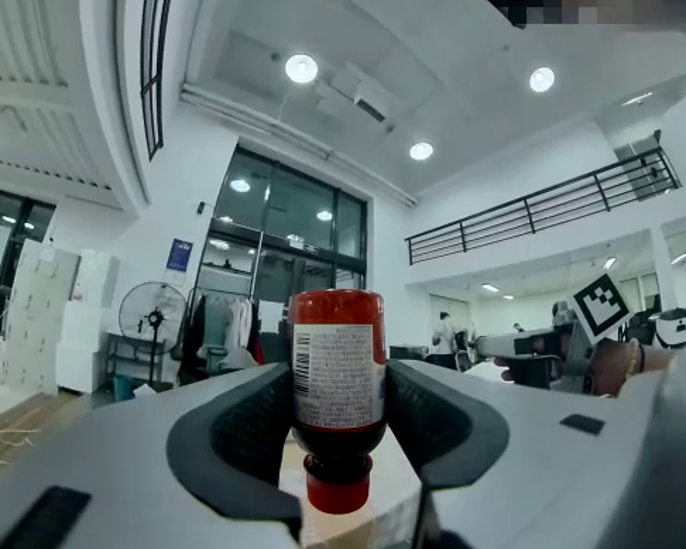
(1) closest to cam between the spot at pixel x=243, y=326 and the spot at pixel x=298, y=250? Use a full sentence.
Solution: Of the spot at pixel x=243, y=326 and the spot at pixel x=298, y=250, the one in front from the camera's view is the spot at pixel x=243, y=326.
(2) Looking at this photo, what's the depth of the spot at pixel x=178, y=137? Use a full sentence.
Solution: The estimated depth of the spot at pixel x=178, y=137 from the camera is 2.8 m.
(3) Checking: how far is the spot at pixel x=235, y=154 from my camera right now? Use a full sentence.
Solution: Along the camera's viewing axis, the spot at pixel x=235, y=154 is 3.8 m out.
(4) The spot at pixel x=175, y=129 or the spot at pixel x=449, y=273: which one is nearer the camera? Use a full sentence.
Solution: Weighing the spot at pixel x=175, y=129 against the spot at pixel x=449, y=273 for camera distance, the nearer is the spot at pixel x=175, y=129.
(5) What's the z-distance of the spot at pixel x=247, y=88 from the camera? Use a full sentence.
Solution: The camera is separated from the spot at pixel x=247, y=88 by 3.5 m.
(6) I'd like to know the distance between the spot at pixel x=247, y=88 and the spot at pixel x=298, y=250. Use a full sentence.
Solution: A straight line from the spot at pixel x=247, y=88 to the spot at pixel x=298, y=250 would be 3.9 m long.
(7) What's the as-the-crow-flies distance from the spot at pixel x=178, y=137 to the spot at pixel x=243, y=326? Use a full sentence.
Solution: From the spot at pixel x=178, y=137 to the spot at pixel x=243, y=326 it is 3.5 m.
